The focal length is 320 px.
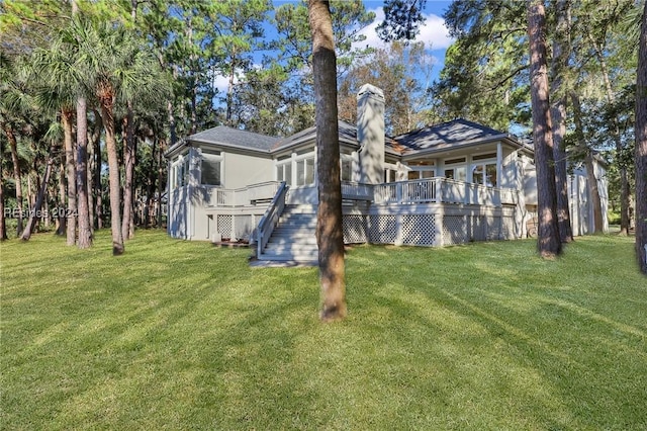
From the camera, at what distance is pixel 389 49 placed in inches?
1028

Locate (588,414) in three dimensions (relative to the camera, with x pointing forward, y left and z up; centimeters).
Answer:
(233, -193, -144)

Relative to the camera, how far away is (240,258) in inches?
360

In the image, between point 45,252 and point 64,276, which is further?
point 45,252

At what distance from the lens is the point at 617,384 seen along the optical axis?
106 inches

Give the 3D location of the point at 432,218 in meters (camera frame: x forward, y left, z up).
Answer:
(10.93, -3.70, -0.09)

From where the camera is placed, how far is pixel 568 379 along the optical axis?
2766 mm

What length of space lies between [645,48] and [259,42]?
25372 mm

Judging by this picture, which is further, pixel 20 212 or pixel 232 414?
pixel 20 212

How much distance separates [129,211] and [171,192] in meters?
2.55

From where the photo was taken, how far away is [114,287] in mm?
6121

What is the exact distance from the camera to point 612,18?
8.61 metres

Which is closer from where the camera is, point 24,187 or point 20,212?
point 20,212

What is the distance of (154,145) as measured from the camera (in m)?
26.8

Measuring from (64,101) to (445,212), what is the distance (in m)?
13.3

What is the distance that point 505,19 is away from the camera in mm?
11211

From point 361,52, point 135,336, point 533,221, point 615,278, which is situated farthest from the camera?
point 361,52

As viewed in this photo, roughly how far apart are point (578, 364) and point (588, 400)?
2.02 ft

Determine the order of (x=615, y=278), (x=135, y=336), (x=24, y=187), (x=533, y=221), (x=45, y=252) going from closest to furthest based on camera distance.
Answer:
1. (x=135, y=336)
2. (x=615, y=278)
3. (x=45, y=252)
4. (x=533, y=221)
5. (x=24, y=187)

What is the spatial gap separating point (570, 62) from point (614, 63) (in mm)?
2291

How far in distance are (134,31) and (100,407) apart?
1895 cm

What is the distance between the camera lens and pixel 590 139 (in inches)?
400

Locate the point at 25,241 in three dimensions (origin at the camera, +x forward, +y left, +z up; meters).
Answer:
(15.11, 14.01, -1.21)
